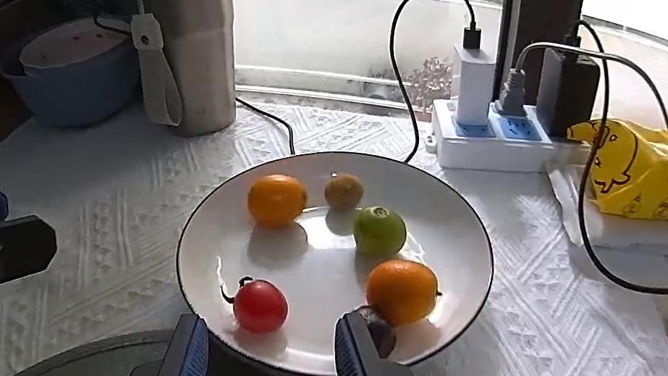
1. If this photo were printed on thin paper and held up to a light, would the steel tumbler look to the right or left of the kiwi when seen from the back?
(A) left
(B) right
(B) right
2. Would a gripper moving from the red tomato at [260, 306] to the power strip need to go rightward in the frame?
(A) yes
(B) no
(A) yes
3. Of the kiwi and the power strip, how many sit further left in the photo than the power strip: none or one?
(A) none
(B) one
(B) one
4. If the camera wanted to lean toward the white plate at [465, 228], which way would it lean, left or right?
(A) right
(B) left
(A) right
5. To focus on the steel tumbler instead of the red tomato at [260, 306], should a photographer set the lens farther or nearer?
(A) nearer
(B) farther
(B) farther
